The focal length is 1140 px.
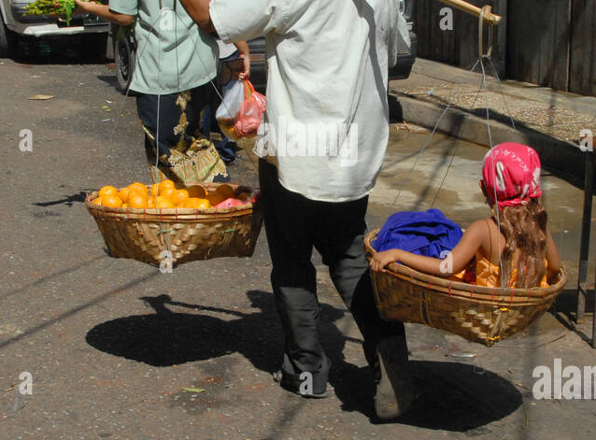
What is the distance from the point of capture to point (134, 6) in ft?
18.6

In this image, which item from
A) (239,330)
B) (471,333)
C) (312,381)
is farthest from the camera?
(239,330)

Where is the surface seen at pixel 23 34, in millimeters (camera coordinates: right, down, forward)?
(-3260, -2211, 13559)

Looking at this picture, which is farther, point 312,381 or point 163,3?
point 163,3

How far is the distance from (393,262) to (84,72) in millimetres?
9811

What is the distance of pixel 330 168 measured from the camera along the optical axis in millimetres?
4019

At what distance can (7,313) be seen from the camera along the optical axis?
5.52 m

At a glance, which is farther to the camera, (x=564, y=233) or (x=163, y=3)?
(x=564, y=233)

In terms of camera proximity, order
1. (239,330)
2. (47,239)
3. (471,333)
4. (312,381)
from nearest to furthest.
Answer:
1. (471,333)
2. (312,381)
3. (239,330)
4. (47,239)

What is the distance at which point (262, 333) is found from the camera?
5333 millimetres

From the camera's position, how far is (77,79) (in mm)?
12549

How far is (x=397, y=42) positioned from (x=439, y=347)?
1572 millimetres

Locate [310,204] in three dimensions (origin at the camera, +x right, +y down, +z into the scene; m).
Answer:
(0.05, -0.06, 4.16)

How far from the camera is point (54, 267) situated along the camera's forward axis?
6.22m

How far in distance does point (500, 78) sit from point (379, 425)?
8.60 meters

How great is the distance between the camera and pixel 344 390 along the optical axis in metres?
4.69

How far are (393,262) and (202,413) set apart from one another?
1100 millimetres

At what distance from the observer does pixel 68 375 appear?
189 inches

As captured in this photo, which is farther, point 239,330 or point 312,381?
point 239,330

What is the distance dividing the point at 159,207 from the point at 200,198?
44 cm

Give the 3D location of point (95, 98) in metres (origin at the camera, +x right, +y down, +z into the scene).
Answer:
(-2.01, -1.21, 11.37)

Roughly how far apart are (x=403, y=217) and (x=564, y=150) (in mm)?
4605

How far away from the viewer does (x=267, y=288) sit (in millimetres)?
6027
